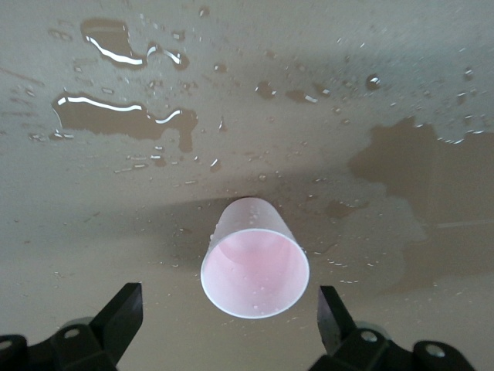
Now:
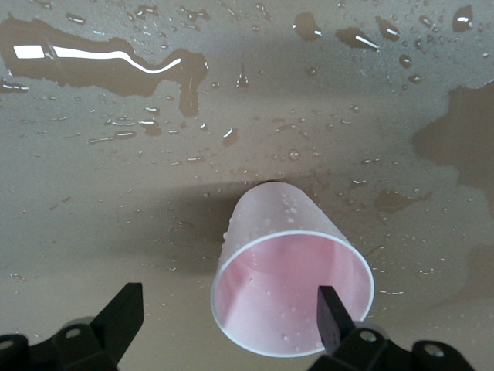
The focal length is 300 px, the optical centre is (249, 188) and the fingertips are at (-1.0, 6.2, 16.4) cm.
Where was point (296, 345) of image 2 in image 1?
[262, 310]
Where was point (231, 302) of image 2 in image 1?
[216, 282]
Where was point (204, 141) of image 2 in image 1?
[197, 169]
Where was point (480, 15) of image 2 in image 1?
[384, 80]
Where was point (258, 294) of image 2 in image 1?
[237, 278]
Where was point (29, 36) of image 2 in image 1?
[76, 103]
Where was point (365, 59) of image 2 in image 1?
[308, 109]
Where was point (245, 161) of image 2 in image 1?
[227, 182]
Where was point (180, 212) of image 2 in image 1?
[180, 221]
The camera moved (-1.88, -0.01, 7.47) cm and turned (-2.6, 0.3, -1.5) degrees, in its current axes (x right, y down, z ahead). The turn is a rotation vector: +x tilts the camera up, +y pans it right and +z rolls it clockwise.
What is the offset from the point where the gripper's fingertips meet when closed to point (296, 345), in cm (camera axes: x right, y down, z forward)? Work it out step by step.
In image 1: (262, 310)
Lens distortion: small
Corrected for the turn = (262, 310) rotated by (2.6, -0.3, 1.5) degrees = (257, 295)
Shift in y = 295 - 345 = -50 px
Pixels from centre = 295 - 188 = 107 px
Depth = (focal length · move down - pixels from centre · move ahead) / shift = (300 · (-0.01) - 107 · 7.47) / (-50) = (-3 - 799.29) / (-50) = -802.29 / (-50) = 16.0 cm
Right of the camera = (x - centre x) · depth / focal length = (296 - 249) · 16.0 / 300 = 2.5 cm
Down from the camera = (y - centre y) · depth / focal length = (345 - 188) · 16.0 / 300 = 8.4 cm
From the fingertips = (right, down, depth) - fingertips = (2.5, 8.4, 16.0) - (-1.0, 6.2, 16.4) = (3.5, 2.2, -0.4) cm
Between the fingers? no
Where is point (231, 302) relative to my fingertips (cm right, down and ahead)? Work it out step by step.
In image 1: (216, 282)
Lens distortion: small
Corrected for the turn = (216, 282) rotated by (2.6, -0.3, 1.5) degrees = (213, 266)
Shift in y = 266 - 302 = -36 px
Pixels from centre = 266 - 188 = 78 px
Depth = (focal length · move down - pixels from centre · move ahead) / shift = (300 · (-0.01) - 78 · 7.47) / (-36) = (-3 - 582.66) / (-36) = -585.66 / (-36) = 16.3 cm
Right of the camera = (x - centre x) · depth / focal length = (231 - 249) · 16.3 / 300 = -1.0 cm
Down from the camera = (y - centre y) · depth / focal length = (302 - 188) · 16.3 / 300 = 6.2 cm
From the fingertips = (right, down, depth) - fingertips = (-1.0, 6.2, 16.3) - (-1.0, 6.2, 16.4) = (0.0, 0.0, -0.1) cm
Between the fingers? yes
